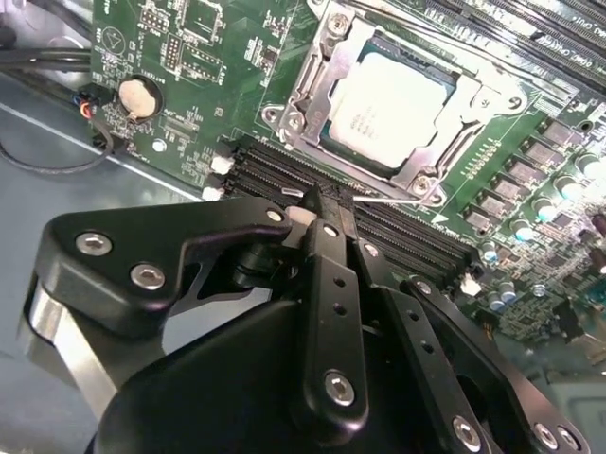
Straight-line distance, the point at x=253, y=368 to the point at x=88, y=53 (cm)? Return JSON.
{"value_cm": 21}

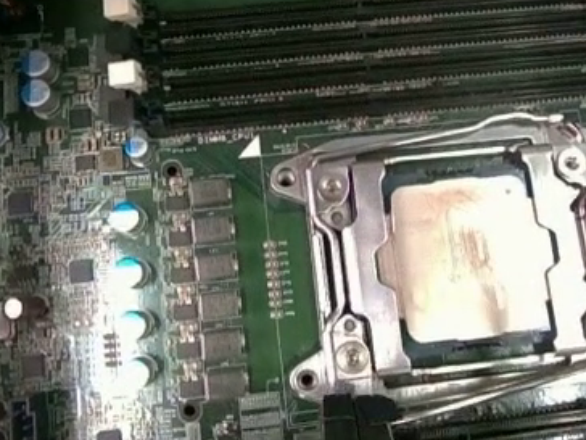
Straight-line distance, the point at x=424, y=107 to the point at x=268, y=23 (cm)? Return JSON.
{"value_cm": 5}

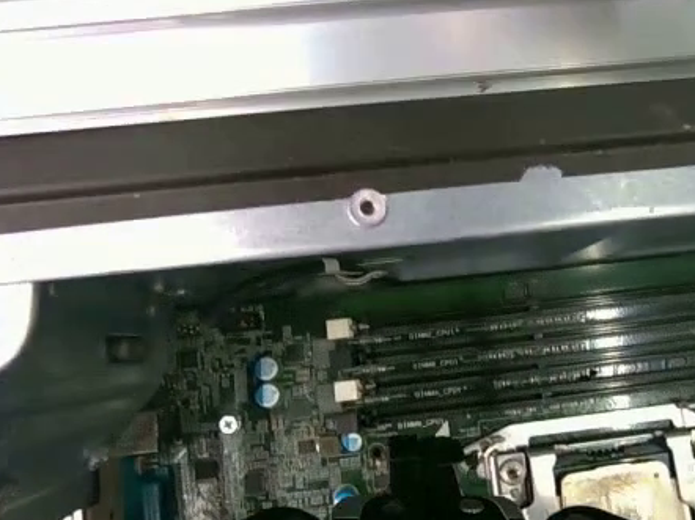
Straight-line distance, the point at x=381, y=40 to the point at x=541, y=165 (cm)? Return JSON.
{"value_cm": 21}

